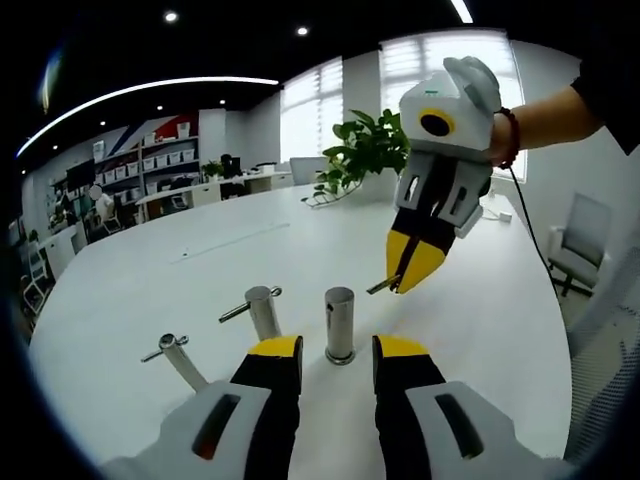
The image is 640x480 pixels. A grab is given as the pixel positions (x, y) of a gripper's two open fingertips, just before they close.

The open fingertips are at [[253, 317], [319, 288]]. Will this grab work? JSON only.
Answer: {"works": false, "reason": "misses"}

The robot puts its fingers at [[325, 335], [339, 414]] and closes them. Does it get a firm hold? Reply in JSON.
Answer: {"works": false, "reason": "finger_hits_object"}

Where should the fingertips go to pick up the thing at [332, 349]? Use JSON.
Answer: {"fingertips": [[315, 328], [364, 323]]}

